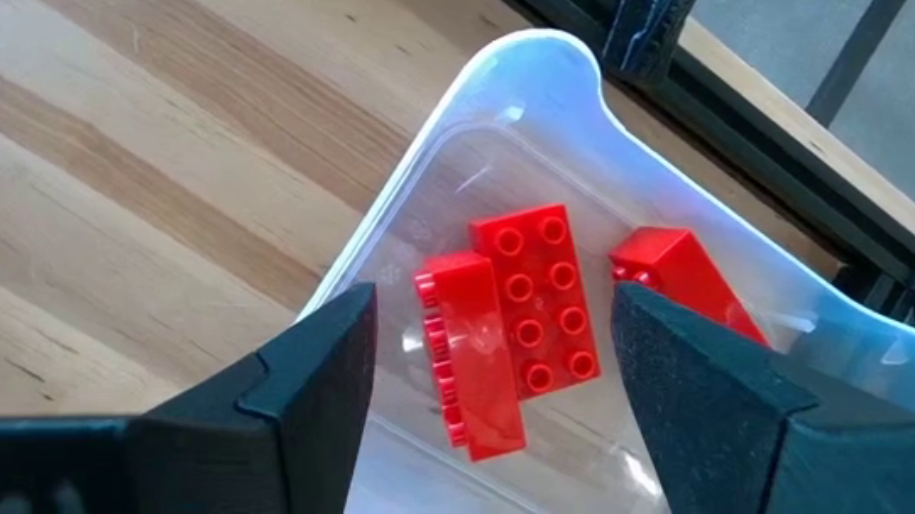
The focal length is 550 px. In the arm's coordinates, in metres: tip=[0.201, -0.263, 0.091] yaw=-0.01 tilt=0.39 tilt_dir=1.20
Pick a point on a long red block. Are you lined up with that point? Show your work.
Long red block: pixel (526, 237)
Where the gripper would land: (450, 270)
Offset right in the picture ≈ 0.027 m
Offset up in the picture ≈ 0.009 m
Picture right, in the arm's axes = (cos(yaw), sin(yaw)) = (cos(-0.01), sin(-0.01)) = (1.000, -0.010)
Picture up, in the arm's axes = (-sin(yaw), cos(yaw)) = (0.010, 1.000)
Move = offset right · picture right + offset up · picture up = 0.027 · (1.000, -0.010) + 0.009 · (0.010, 1.000) = (0.027, 0.009) m
New position = tip + move = (0.201, -0.263) + (0.027, 0.009) = (0.228, -0.254) m
Length of the move = √(0.027² + 0.009²) = 0.028 m
Lined up (within 0.02 m)? 0.028 ≥ 0.02, so no
